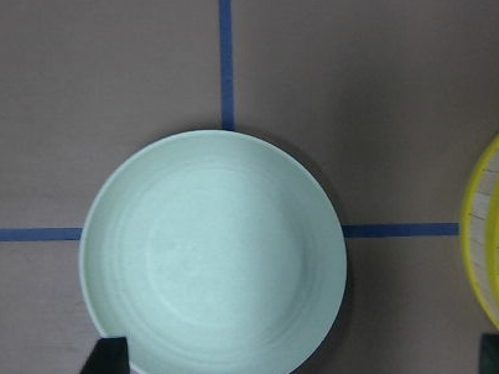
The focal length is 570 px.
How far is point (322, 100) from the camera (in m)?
0.457
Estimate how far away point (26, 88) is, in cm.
46.2
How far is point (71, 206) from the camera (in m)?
0.462
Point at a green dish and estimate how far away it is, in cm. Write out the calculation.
Location: (212, 252)
Endpoints: (122, 164), (304, 360)
Size in pixels = √((304 − 122)² + (360 − 164)²) = 267 px
Real size ≈ 20.4 cm
Distance = focal length × real size ÷ size in pixels = 570 × 20.4 ÷ 267 = 43.6 cm
